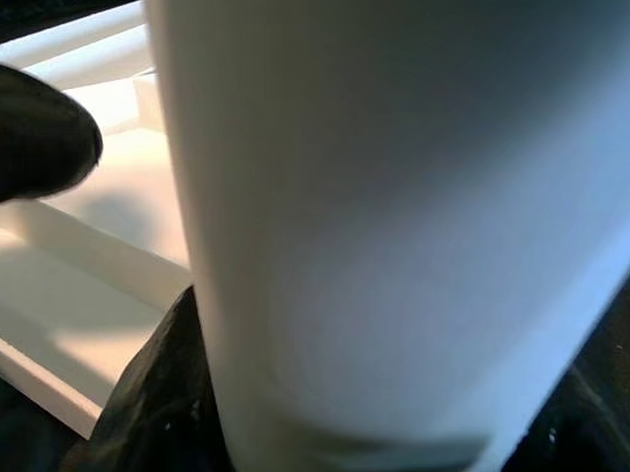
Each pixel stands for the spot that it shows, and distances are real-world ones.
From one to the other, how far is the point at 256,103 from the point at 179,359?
0.04m

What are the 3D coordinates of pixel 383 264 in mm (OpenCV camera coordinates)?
(7, 3, 52)

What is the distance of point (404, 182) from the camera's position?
4.7cm

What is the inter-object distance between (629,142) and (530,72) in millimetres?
16

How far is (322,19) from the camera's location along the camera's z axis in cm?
4.1

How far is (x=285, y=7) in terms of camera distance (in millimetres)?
41

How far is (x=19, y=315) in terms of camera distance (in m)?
0.17

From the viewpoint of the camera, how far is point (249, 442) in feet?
0.20

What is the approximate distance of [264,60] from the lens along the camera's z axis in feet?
0.14

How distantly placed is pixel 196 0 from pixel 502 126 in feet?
0.10

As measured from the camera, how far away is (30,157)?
87mm

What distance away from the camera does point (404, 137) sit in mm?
45

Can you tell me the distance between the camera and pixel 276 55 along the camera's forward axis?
0.04m

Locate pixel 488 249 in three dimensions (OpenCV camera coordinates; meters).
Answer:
(0.019, 0.001, 0.051)

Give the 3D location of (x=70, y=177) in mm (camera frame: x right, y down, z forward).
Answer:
(-51, -12, 95)

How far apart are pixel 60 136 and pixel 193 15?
0.196ft
